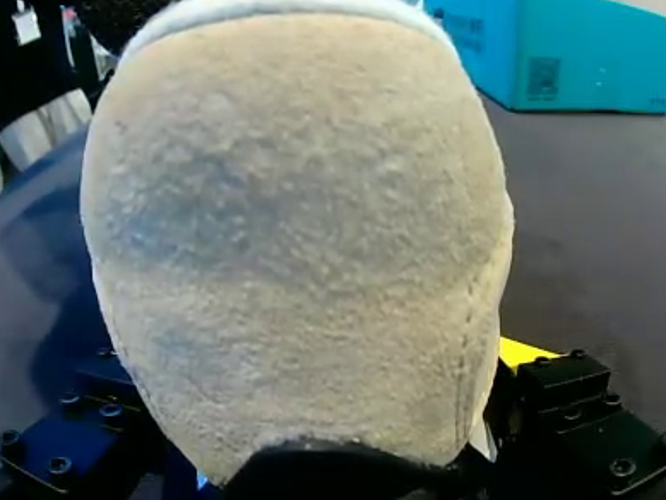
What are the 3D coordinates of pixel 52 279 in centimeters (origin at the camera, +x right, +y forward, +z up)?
(-18.2, 18.2, -2.6)

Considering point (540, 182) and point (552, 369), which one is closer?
point (552, 369)

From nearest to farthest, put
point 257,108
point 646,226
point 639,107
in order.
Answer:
point 257,108
point 646,226
point 639,107

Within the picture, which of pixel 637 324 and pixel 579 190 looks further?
pixel 579 190

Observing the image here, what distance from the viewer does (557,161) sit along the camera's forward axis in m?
0.236

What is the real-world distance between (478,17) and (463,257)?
1.406 ft

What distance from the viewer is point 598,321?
0.409 feet

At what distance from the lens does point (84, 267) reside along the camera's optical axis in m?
0.189

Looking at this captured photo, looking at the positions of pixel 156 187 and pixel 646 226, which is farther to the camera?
pixel 646 226

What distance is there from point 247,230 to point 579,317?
14.9 cm

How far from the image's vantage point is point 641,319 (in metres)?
0.118

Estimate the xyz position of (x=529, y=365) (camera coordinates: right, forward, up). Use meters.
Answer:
(0.045, 0.073, -0.028)

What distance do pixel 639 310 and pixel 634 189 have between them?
0.430ft

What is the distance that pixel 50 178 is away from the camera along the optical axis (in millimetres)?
323

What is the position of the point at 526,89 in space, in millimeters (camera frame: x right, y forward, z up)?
(203, 310, 162)

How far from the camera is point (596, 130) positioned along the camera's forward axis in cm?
27.9

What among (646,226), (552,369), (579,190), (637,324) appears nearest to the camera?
(552,369)

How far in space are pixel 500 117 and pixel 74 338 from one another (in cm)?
39.0

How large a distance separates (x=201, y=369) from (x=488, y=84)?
1.403 ft

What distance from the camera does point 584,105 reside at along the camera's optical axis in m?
0.316

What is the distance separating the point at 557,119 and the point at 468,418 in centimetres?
36.6

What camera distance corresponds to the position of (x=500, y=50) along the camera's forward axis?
314 mm

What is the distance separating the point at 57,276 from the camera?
0.605 ft
